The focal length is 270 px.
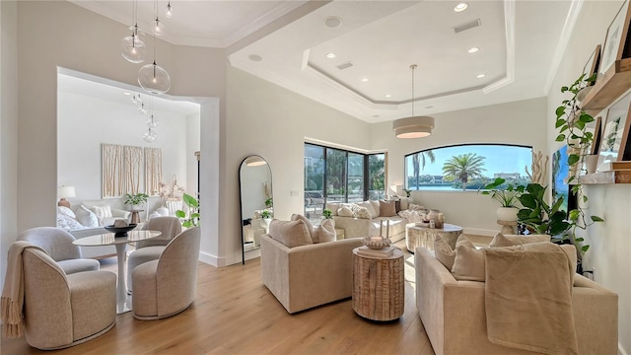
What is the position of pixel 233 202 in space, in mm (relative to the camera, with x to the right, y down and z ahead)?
(-1341, 409, 4352)

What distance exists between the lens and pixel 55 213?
119 inches

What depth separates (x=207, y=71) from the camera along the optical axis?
422 cm

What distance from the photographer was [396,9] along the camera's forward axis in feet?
9.53

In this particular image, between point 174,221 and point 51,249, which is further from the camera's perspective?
point 174,221

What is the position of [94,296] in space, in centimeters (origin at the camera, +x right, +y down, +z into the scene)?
(-191, 103, 231)

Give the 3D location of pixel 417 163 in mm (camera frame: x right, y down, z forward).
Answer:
(3040, -426, 7961)

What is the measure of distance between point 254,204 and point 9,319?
9.79ft

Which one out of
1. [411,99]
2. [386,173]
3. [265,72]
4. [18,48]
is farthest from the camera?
[386,173]

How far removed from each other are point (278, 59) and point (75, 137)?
5.58 meters

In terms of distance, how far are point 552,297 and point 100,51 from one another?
16.7 ft

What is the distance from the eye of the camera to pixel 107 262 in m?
4.49

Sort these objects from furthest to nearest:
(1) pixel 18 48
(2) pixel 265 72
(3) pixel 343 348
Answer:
(2) pixel 265 72, (1) pixel 18 48, (3) pixel 343 348

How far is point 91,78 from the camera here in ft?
11.1

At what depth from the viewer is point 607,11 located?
216 centimetres

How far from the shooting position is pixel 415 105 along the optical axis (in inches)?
277

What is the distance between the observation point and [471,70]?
506 centimetres

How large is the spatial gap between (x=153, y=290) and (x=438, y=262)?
2.69 meters

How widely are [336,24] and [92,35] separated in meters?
3.03

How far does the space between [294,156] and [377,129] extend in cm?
393

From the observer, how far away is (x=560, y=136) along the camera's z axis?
246cm

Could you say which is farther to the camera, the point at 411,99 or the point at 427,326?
the point at 411,99

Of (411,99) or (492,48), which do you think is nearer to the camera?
(492,48)
